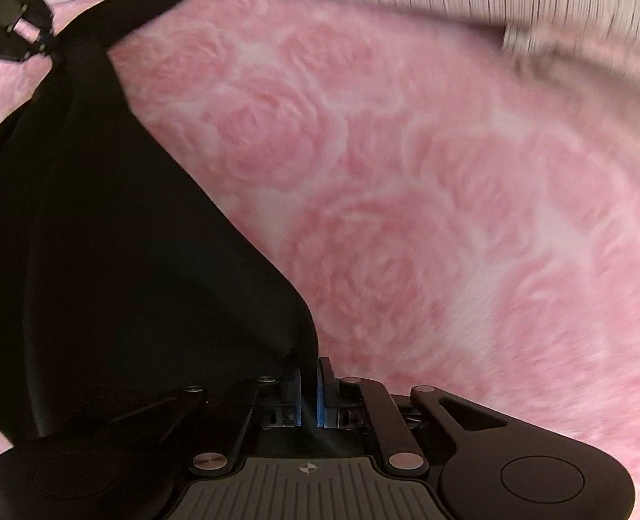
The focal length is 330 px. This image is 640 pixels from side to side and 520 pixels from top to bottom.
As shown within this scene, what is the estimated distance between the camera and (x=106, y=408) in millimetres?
64

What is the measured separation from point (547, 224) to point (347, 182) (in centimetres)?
17.7

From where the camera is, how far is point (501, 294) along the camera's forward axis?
208 mm

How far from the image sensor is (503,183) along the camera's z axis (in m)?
0.247

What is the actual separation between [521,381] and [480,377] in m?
0.035

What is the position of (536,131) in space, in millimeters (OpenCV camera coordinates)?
(231, -141, 281)

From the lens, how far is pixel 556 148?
0.275 metres

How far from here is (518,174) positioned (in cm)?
25.4

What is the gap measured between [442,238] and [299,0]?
36.4 centimetres

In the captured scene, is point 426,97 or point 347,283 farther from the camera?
point 426,97

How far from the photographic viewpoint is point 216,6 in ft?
1.084

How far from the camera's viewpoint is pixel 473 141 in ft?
0.860

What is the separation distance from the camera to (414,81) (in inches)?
11.25

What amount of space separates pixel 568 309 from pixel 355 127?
225mm

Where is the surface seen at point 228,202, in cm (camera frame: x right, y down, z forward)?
(-6.2, -4.0, 21.9)

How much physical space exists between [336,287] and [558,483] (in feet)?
0.553

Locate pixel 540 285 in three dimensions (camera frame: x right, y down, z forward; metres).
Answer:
(0.168, 0.016, 0.214)

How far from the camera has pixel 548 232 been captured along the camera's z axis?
23.4 centimetres

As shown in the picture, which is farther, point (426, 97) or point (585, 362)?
point (426, 97)

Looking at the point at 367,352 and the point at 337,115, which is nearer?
the point at 367,352

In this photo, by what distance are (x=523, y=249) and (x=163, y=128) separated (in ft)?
1.000
